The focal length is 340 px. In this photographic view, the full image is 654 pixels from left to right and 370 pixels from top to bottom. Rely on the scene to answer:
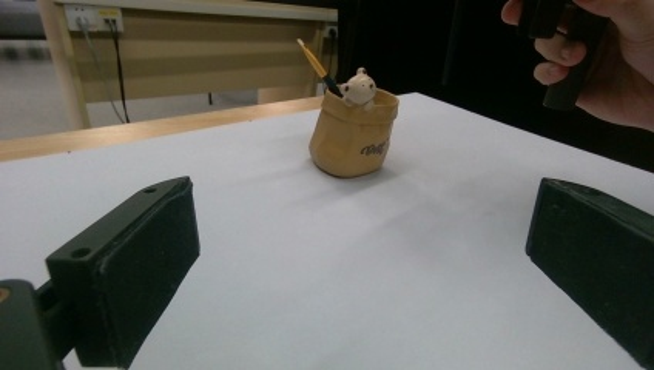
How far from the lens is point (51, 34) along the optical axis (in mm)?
1335

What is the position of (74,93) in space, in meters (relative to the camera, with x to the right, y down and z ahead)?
(-0.979, -0.357, 1.289)

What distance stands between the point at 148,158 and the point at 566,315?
370mm

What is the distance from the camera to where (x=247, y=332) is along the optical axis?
0.183 m

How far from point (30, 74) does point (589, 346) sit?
10.946 ft

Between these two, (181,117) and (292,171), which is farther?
(181,117)

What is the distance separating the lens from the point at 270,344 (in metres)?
0.178

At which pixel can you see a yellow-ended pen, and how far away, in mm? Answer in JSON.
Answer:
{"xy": [312, 60], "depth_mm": 317}

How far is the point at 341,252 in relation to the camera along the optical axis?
0.249 meters

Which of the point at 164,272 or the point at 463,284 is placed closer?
the point at 164,272

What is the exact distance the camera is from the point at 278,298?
0.205m

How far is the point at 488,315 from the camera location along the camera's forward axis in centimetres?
21.5

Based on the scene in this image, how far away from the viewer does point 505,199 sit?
351mm

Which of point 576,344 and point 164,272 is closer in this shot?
point 164,272

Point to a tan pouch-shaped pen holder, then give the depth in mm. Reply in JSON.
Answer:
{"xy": [353, 139], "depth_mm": 321}

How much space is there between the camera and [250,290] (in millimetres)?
206

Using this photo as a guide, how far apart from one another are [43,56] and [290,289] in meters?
3.740

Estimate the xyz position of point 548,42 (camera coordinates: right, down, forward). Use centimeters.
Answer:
(17.5, -11.3, 26.3)

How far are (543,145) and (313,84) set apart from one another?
163.2 centimetres
